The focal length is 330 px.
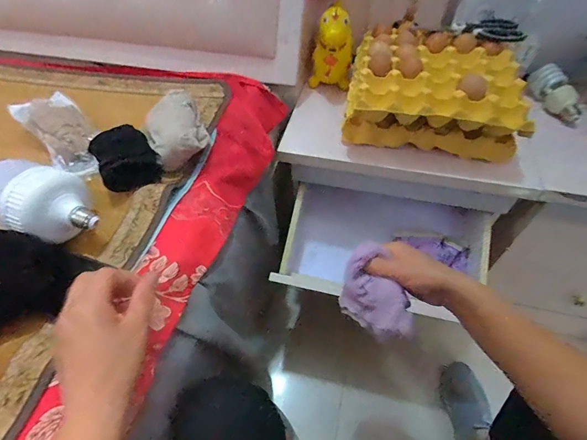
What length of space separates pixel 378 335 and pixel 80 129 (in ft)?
1.787

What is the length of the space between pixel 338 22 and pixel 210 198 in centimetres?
40.9

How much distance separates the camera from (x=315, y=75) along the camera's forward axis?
0.731 metres

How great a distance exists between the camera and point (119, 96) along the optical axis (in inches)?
25.62

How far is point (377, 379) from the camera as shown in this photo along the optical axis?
2.700 feet

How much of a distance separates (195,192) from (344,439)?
2.134ft

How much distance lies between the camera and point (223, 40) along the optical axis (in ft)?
2.303

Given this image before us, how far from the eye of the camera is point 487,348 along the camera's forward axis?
1.296 feet

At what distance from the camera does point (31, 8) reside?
0.736 meters

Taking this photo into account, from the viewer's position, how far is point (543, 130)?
61.2 cm

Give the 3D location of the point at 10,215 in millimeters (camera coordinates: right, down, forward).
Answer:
(-325, -5, 383)

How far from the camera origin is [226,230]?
487 millimetres

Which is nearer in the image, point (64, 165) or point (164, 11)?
point (64, 165)

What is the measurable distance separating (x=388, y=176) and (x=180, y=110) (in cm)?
36.3

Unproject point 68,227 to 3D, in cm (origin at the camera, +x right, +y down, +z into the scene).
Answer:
(-27.4, 0.9, 40.4)

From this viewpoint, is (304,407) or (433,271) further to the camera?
(304,407)

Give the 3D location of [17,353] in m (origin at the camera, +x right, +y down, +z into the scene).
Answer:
(-0.279, 0.135, 0.337)

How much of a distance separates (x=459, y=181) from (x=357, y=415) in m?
0.585

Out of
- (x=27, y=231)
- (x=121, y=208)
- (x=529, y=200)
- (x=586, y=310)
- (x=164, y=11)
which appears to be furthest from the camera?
(x=586, y=310)

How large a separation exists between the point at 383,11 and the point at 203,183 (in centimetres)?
59.3

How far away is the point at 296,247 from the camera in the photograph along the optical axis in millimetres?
732

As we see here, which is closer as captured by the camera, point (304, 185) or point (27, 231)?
point (27, 231)

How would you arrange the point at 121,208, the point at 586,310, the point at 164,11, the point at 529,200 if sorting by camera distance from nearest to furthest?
the point at 121,208
the point at 529,200
the point at 164,11
the point at 586,310
